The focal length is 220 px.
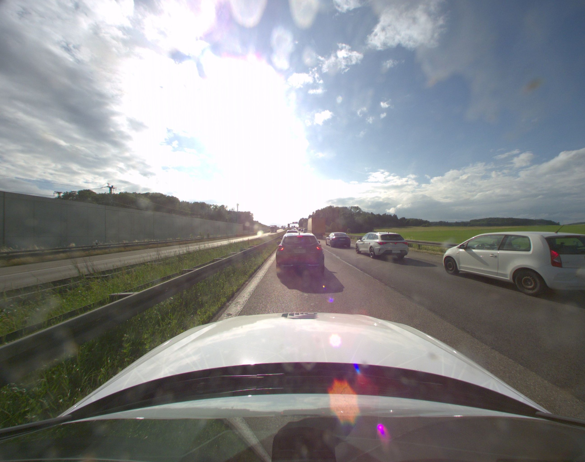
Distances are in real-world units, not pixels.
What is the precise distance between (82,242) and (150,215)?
1303 centimetres

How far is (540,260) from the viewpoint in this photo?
4.88 m

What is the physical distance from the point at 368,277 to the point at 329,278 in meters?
1.26

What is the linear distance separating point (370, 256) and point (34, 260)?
2320cm

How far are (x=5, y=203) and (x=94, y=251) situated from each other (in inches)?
311

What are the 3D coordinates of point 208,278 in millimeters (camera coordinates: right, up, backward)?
(-2231, -1210, -5518)

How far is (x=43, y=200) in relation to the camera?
21944 mm

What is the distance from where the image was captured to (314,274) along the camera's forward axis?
297 inches

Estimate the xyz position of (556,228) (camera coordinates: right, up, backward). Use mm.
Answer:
(6125, 18, -5153)

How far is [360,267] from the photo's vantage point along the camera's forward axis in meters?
8.94

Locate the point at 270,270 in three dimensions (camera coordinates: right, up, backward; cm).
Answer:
(-103, -158, -853)

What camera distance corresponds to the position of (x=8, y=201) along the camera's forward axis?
19.2 metres

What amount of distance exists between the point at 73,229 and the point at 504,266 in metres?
36.2

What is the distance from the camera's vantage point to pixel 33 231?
826 inches

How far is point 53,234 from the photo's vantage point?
22671mm

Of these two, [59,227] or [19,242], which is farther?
[59,227]

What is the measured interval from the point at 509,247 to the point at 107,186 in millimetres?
73206

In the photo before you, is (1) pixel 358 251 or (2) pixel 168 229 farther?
(2) pixel 168 229

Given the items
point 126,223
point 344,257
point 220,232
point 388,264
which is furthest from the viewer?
point 220,232

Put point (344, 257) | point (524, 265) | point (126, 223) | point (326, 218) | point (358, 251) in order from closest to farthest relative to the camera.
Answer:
point (524, 265) < point (344, 257) < point (358, 251) < point (126, 223) < point (326, 218)

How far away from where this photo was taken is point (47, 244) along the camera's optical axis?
2208 cm

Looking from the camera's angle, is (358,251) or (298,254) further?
(358,251)

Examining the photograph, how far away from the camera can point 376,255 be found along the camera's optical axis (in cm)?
1175
